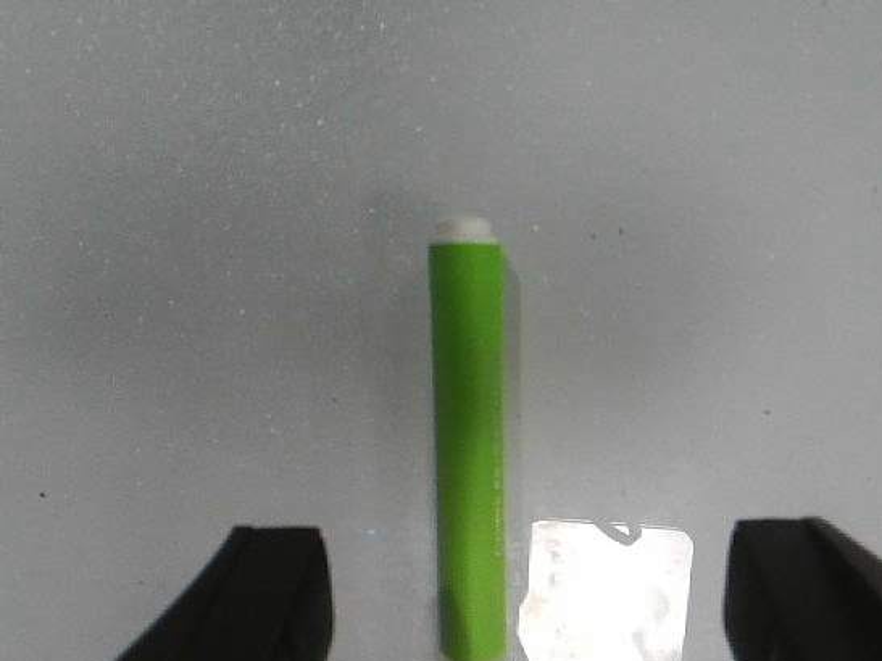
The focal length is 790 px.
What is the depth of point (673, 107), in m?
0.18
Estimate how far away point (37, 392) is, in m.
0.18
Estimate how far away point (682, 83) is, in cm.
17.6
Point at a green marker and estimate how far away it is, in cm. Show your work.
Location: (468, 258)
Edge pixels: (437, 495), (501, 494)
Apparent size = sqrt((501 - 437)**2 + (495 - 494)**2) = 64 px
Physical size ~ 1.4 cm
Distance from the camera = focal length * physical size / apparent size = 790 * 1.4 / 64 = 17.3 cm
